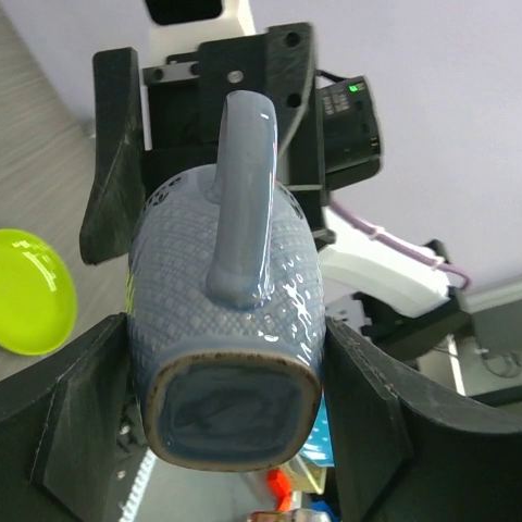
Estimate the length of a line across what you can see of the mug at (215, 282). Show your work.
Actual size ≈ 5.6 cm
Endpoints: (127, 288), (320, 277)
Size in pixels = √((320 − 127)² + (288 − 277)²) = 193 px
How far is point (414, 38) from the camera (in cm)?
66.8
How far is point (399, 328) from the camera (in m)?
0.521
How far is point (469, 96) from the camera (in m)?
0.695
